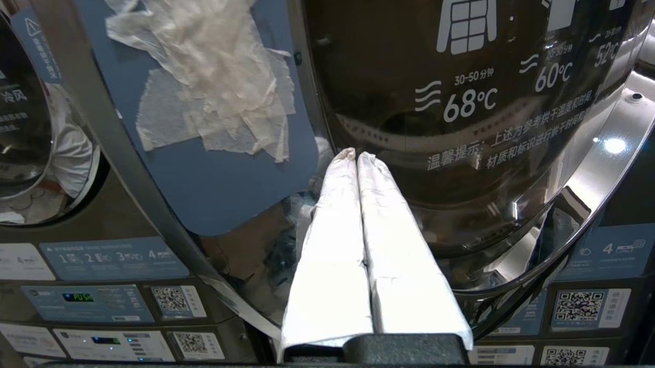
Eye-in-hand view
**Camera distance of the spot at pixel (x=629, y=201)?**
452 mm

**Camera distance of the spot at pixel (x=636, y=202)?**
452 mm

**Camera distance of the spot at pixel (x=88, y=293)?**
697 mm

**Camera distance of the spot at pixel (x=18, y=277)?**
713 mm

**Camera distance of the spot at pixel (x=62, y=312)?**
742 mm

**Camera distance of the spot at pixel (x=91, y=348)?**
792 mm

